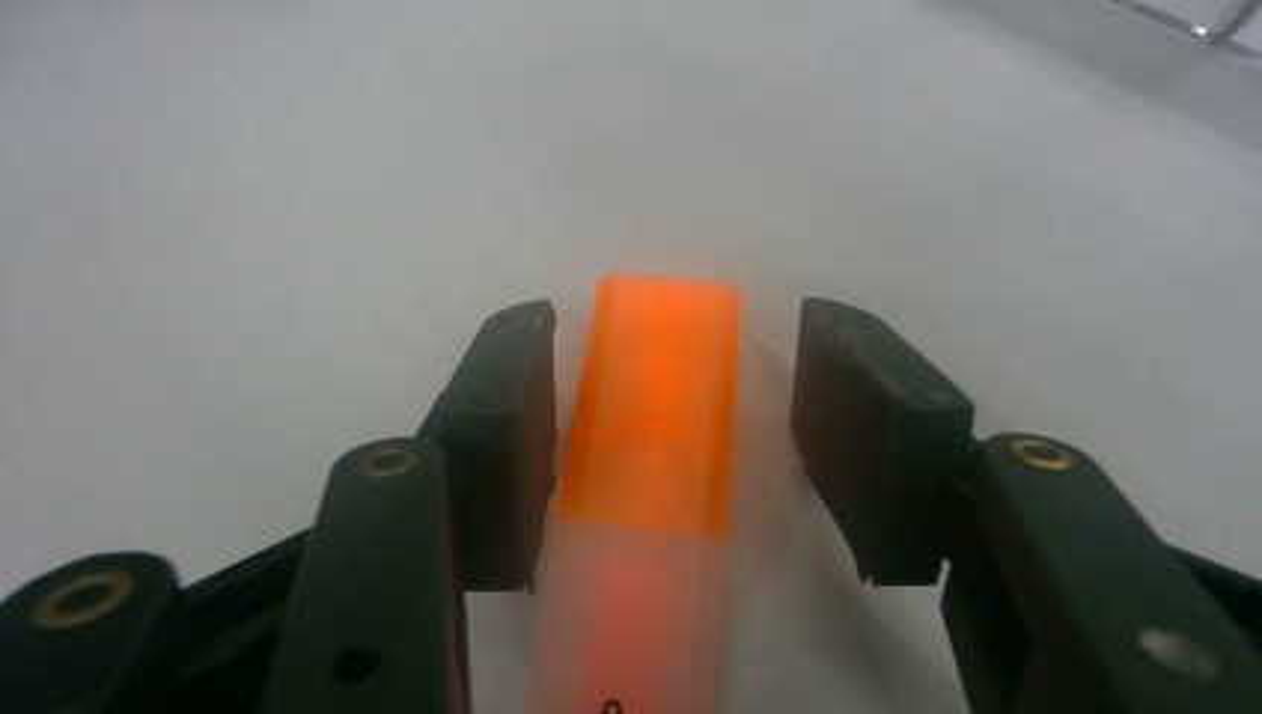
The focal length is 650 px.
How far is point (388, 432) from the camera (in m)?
0.112
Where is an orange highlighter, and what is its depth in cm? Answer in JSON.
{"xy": [629, 638], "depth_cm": 7.8}
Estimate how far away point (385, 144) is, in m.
0.139
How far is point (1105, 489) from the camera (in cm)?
6.2
